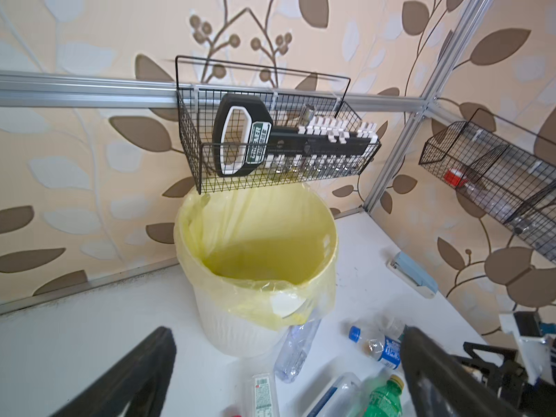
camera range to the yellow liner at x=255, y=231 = 22 inches
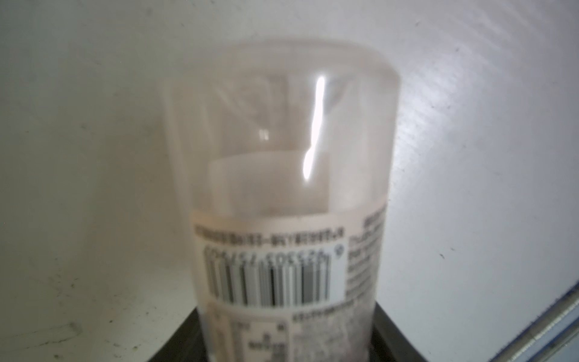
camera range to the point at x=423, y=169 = 4 inches
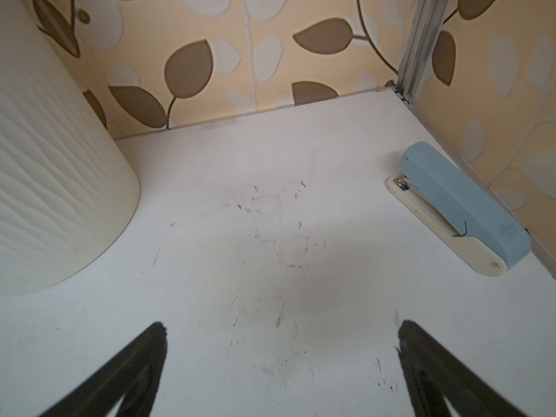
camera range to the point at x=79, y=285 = 12 inches
